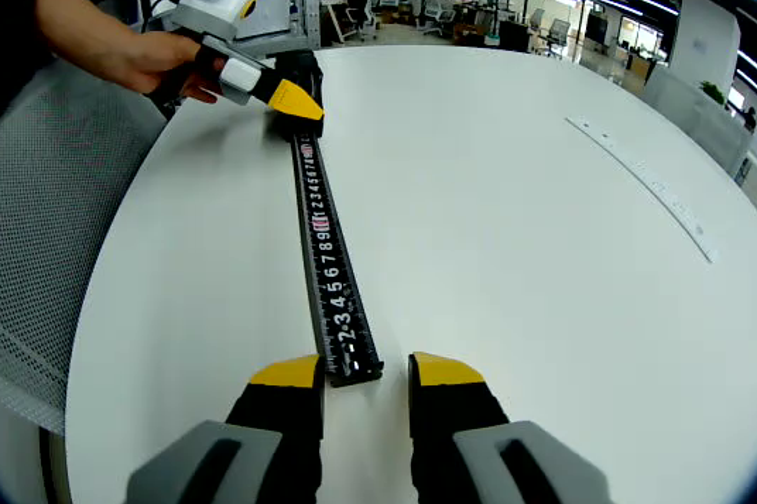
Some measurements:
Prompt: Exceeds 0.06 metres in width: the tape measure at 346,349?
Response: no

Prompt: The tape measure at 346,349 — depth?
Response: 0.128 metres

